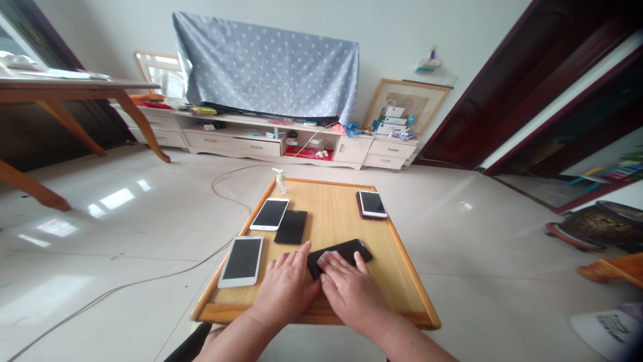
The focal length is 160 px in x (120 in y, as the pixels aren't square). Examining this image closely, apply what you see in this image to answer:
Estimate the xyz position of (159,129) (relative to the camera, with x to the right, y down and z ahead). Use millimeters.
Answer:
(-1675, -768, 1648)

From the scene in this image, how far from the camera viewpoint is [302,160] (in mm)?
1777

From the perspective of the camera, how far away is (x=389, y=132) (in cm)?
161.7

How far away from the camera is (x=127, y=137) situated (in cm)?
207.0

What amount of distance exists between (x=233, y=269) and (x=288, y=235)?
141 millimetres

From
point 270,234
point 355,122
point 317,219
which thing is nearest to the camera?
point 270,234

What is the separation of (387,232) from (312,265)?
253 millimetres

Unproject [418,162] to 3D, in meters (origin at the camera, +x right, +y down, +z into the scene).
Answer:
(1.284, -0.418, 2.148)

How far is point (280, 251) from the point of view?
38.5cm

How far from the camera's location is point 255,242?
1.275ft

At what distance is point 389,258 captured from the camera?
0.402 metres

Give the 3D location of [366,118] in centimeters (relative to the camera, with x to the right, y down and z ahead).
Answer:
(47.7, -97.4, 175.7)

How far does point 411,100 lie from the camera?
1593mm

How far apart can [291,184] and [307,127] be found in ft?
3.840

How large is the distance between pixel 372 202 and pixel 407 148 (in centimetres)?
146.5

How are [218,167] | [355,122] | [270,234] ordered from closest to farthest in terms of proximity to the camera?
[270,234] < [355,122] < [218,167]

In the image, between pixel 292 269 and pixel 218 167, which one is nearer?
pixel 292 269

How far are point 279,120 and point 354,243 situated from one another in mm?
1734

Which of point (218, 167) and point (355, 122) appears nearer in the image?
point (355, 122)

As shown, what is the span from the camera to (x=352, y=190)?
657 millimetres

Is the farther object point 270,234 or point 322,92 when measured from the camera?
point 322,92

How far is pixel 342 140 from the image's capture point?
159.4cm

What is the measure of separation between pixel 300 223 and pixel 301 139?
1.737 metres
